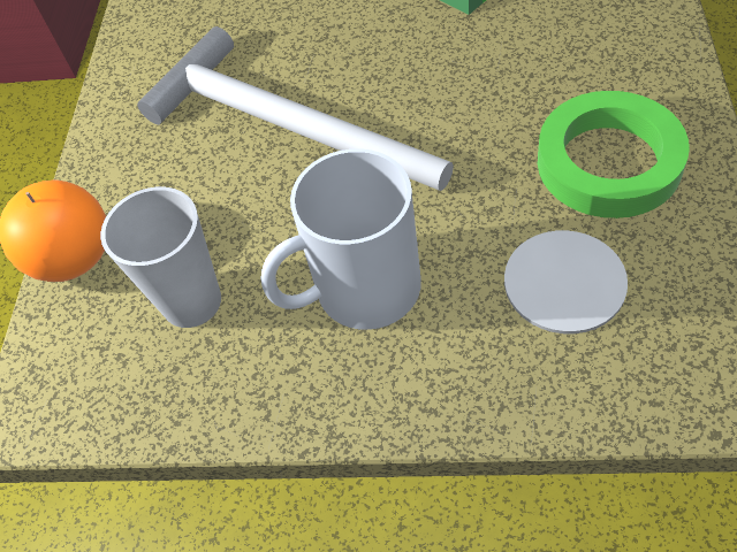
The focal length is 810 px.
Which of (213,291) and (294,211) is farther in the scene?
(213,291)

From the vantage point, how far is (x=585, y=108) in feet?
2.179

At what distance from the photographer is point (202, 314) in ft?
1.995

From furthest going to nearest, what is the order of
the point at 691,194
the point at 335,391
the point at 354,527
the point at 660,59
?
1. the point at 354,527
2. the point at 660,59
3. the point at 691,194
4. the point at 335,391

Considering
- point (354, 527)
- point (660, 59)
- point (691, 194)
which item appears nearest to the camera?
point (691, 194)

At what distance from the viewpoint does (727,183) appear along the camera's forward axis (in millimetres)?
637

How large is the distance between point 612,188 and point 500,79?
0.553 ft

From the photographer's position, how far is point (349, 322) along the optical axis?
59.6cm

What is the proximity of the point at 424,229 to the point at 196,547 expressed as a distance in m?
0.726

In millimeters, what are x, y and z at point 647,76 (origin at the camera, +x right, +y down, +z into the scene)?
(244, -174, 709)

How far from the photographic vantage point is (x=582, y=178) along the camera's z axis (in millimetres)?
625

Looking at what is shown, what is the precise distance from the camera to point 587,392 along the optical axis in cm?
55.4

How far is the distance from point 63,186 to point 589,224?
40.5cm

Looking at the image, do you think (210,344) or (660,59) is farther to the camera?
(660,59)

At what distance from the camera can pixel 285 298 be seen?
0.572 m

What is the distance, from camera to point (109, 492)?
1218 mm

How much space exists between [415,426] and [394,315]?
84 mm

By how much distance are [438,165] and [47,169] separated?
118.7 centimetres

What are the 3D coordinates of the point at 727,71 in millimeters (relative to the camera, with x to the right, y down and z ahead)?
(684, -390, 1548)

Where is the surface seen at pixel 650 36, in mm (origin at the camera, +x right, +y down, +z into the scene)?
(255, -218, 736)

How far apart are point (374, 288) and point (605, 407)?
0.175 m

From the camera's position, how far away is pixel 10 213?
60.8 cm

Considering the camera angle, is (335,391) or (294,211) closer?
(294,211)
